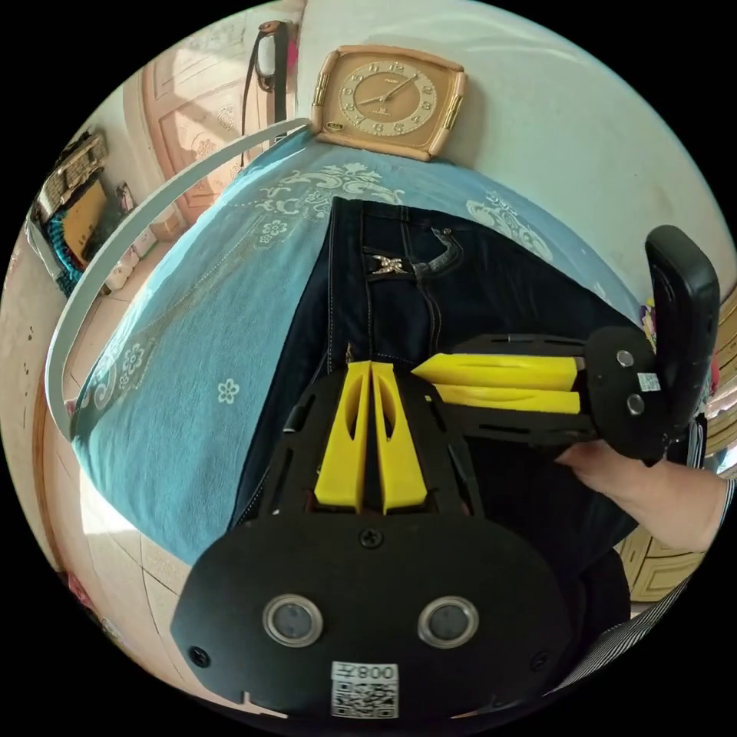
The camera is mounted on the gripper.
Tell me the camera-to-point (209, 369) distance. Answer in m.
The depth is 0.253 m.
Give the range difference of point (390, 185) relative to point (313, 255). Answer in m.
Depth difference is 0.142 m.
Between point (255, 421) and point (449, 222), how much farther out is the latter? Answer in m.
By about 0.158 m.
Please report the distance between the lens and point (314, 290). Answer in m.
Somewhere near 0.313 m.
